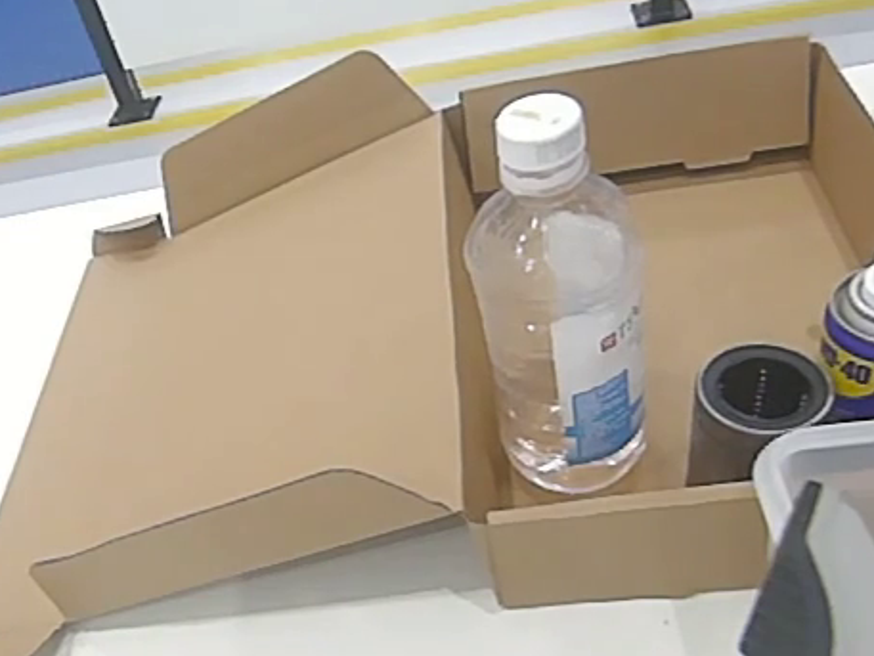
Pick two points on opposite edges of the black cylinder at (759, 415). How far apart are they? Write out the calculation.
Actual span ≈ 4.7 cm
Edge pixels: (693, 415), (823, 415)
Apparent span = 823 - 693 = 130 px
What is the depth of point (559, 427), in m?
0.393
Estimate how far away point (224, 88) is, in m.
2.607
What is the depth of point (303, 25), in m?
2.540
